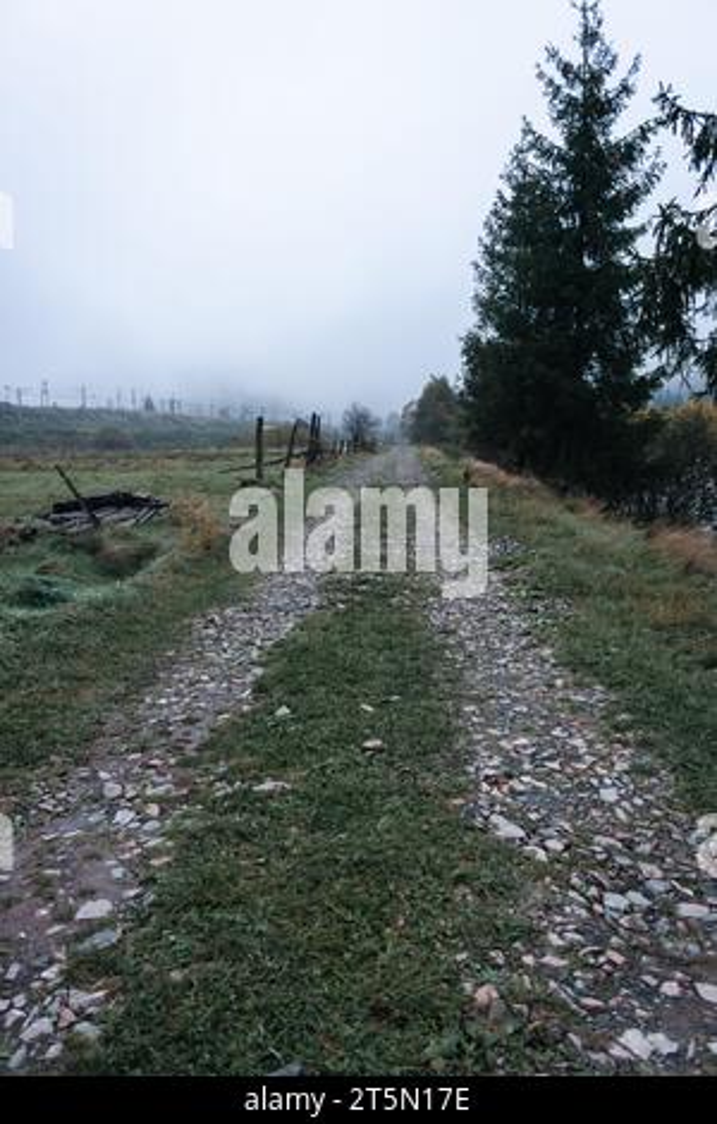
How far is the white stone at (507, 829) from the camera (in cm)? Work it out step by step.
Opposite edges: (489, 818), (525, 838)
Physical span ≈ 27.0 cm
Apparent span = √((525 - 489)² + (838 - 818)²) = 41 px
Focal length ≈ 740 px
Distance = focal length · physical span / apparent span = 740 · 27.0 / 41 = 487.3 cm
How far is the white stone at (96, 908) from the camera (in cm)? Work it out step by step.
Opposite edges: (76, 912), (113, 907)
Physical span ≈ 21.4 cm
Apparent span = √((113 - 76)² + (912 - 907)²) = 37 px
Distance = focal length · physical span / apparent span = 740 · 21.4 / 37 = 428.0 cm
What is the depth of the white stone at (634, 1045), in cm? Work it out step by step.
Opposite edges: (624, 1031), (649, 1059)
Physical span ≈ 16.4 cm
Apparent span = √((649 - 624)² + (1059 - 1031)²) = 38 px
Distance = focal length · physical span / apparent span = 740 · 16.4 / 38 = 319.4 cm
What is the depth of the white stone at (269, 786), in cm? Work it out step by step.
Opposite edges: (252, 787), (290, 786)
Physical span ≈ 27.8 cm
Apparent span = √((290 - 252)² + (787 - 786)²) = 38 px
Distance = focal length · physical span / apparent span = 740 · 27.8 / 38 = 541.4 cm
